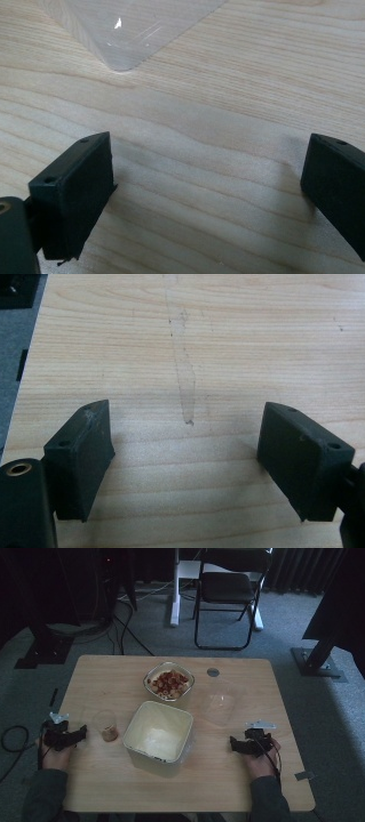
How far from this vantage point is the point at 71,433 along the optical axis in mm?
69

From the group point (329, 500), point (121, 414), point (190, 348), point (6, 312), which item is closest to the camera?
point (329, 500)

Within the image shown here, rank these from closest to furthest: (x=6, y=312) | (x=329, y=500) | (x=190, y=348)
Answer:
(x=329, y=500)
(x=190, y=348)
(x=6, y=312)

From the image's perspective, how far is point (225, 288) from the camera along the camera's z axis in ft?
0.542

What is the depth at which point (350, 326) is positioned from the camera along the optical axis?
156mm

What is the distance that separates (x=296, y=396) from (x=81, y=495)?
0.109 metres

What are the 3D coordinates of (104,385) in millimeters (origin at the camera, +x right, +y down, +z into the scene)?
(-40, -13, 124)

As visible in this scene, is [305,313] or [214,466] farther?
[305,313]

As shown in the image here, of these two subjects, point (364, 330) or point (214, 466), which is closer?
point (214, 466)

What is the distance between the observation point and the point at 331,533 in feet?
0.312

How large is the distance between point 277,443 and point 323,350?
0.088 meters

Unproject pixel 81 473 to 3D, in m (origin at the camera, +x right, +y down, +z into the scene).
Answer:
(-0.028, 0.017, 0.066)

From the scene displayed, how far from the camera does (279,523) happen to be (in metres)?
0.100

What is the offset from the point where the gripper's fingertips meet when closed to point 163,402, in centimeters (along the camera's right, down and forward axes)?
(-1.0, -1.2, 0.7)

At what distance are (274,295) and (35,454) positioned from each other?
0.167 m

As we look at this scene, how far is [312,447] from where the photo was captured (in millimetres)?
71

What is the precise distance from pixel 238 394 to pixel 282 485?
2.15 inches

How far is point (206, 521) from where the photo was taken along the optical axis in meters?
0.098

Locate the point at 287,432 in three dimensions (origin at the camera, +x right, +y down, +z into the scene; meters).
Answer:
(0.033, 0.007, 0.082)

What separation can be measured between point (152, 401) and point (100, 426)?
0.043 metres

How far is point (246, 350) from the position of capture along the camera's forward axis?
0.462 ft

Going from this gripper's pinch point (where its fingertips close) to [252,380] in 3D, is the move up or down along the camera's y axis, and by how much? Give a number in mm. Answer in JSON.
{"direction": "up", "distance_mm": 23}

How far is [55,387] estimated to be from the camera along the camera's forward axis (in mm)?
121

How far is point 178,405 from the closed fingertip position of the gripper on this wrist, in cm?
1.3

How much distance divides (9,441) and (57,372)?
1.61 inches

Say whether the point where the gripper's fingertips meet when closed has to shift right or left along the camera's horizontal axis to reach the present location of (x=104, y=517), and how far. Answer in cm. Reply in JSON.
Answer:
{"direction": "left", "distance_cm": 3.1}
